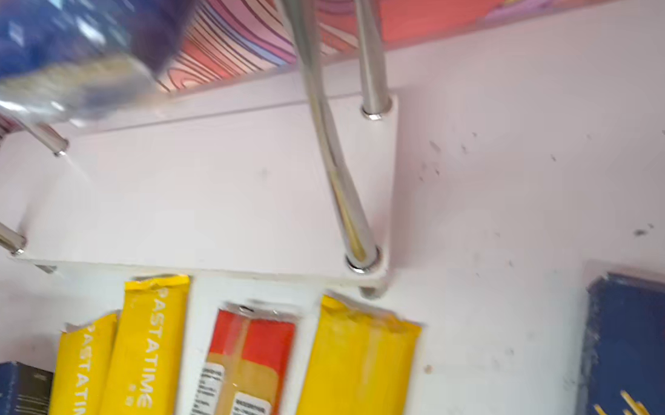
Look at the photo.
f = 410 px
> which is nearer, the spot at [471, 383] or the spot at [30, 308]
The spot at [471, 383]
> Verify: the spot at [284, 363] has smaller depth from the camera than the spot at [645, 144]. Return a boolean.
True
> Which one is more distant from the lens: the spot at [181, 159] or the spot at [341, 330]?
The spot at [181, 159]
> distance camera the spot at [530, 224]
17.3 inches
> How distant is the spot at [284, 363] from the spot at [530, 224]?
10.0 inches
> I'd like to know the distance between the spot at [471, 383] and the spot at [181, 159].
14.5 inches
> Quick check: how far is the spot at [645, 144] from the spot at [30, 308]?
28.2 inches
